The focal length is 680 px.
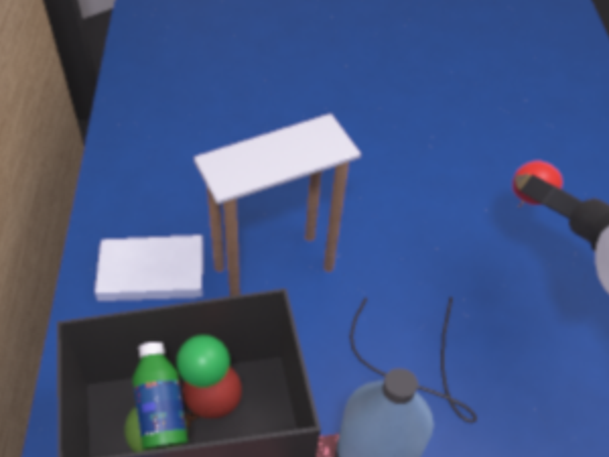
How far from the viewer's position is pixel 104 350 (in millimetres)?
899

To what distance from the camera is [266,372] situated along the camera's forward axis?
38.98 inches

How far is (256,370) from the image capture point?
3.252 ft

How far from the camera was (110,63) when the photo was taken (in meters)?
1.463

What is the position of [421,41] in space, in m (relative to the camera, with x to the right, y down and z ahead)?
(0.227, -0.375, 1.523)

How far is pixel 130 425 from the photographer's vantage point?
33.32 inches

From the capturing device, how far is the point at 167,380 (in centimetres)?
81.1

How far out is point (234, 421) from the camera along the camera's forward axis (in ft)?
3.069

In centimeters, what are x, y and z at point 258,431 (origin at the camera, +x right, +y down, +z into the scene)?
(-6.2, 28.2, 92.8)

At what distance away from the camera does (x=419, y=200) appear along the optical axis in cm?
123.2

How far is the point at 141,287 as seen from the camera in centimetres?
105.5

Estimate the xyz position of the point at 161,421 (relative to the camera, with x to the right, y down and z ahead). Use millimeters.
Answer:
(-171, 231, 787)
